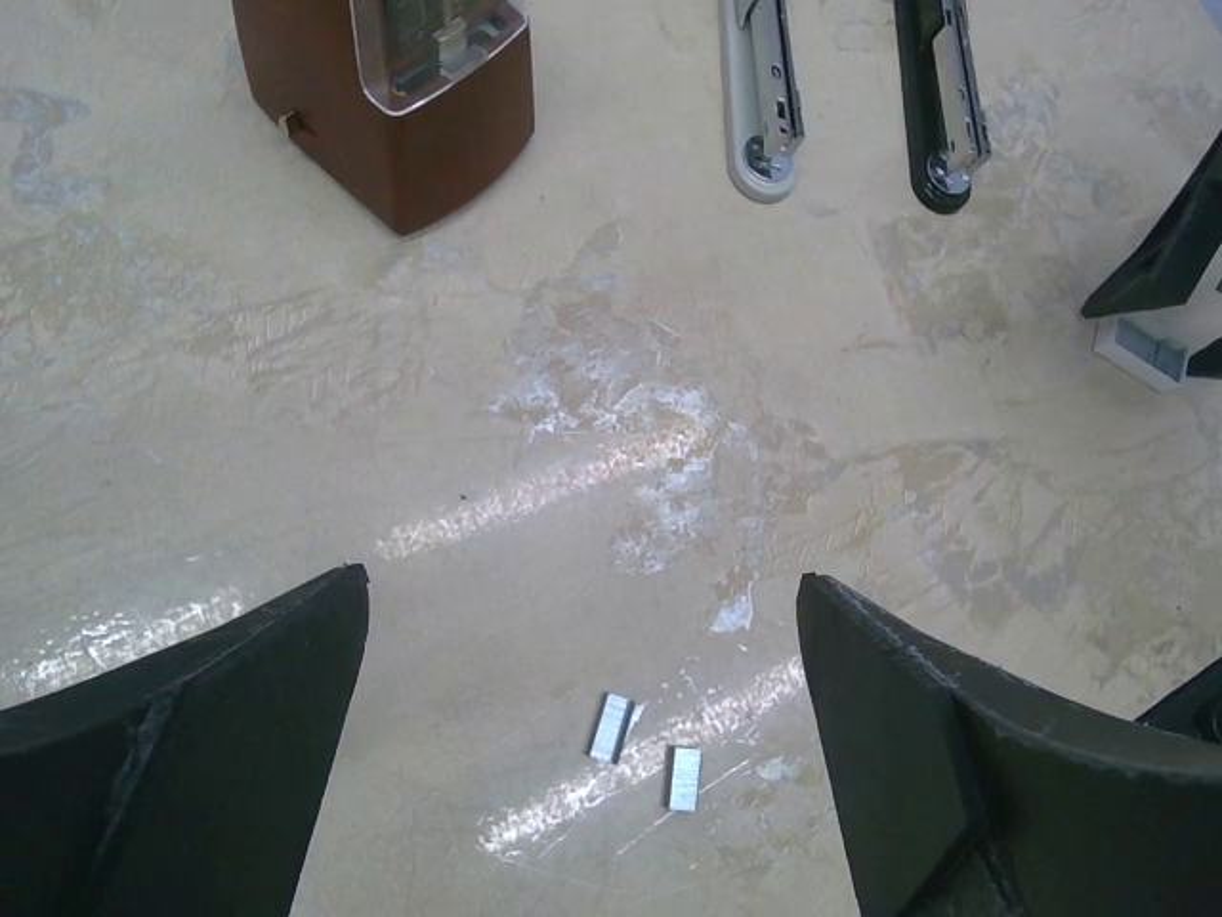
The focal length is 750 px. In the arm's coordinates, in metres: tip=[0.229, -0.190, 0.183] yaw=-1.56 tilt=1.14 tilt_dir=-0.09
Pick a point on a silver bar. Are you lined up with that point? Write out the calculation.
Silver bar: pixel (684, 759)
Where the gripper would land, going straight down: (500, 638)
Offset right in the image ≈ 0.079 m
Offset up in the image ≈ -0.048 m
Image right, in the arm's axes = (cos(yaw), sin(yaw)) = (cos(-1.56), sin(-1.56)) = (0.011, -1.000)
Image up, in the arm's axes = (-sin(yaw), cos(yaw)) = (1.000, 0.011)
Move = offset right × image right + offset up × image up = 0.079 × (0.011, -1.000) + (-0.048) × (1.000, 0.011) = (-0.047, -0.080) m
Target = tip + move = (0.229, -0.190) + (-0.047, -0.080) = (0.182, -0.270) m
Length of the move = √((-0.047)² + (-0.080)²) = 0.093 m
Lined up (within 0.02 m)? 0.093 ≥ 0.02, so no
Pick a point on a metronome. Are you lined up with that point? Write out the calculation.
Metronome: pixel (405, 96)
Where the gripper would land, going straight down: (500, 638)
Offset right in the image ≈ -0.053 m
Offset up in the image ≈ 0.194 m
Image right, in the arm's axes = (cos(yaw), sin(yaw)) = (cos(-1.56), sin(-1.56)) = (0.011, -1.000)
Image up, in the arm's axes = (-sin(yaw), cos(yaw)) = (1.000, 0.011)
Move = offset right × image right + offset up × image up = -0.053 × (0.011, -1.000) + 0.194 × (1.000, 0.011) = (0.193, 0.055) m
Target = tip + move = (0.229, -0.190) + (0.193, 0.055) = (0.422, -0.135) m
Length of the move = √(0.193² + 0.055²) = 0.201 m
Lined up (within 0.02 m)? 0.201 ≥ 0.02, so no
